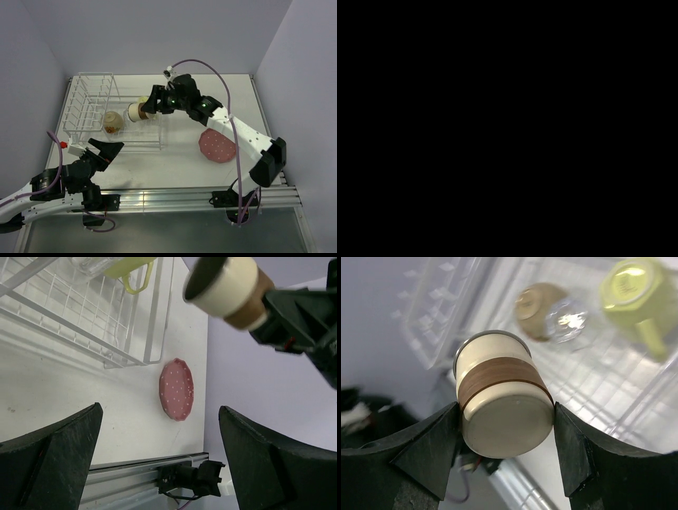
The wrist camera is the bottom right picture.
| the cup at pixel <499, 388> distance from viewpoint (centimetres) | 12.5 |
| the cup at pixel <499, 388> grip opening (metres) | 0.059 |
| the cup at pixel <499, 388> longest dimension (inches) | 4.0 |
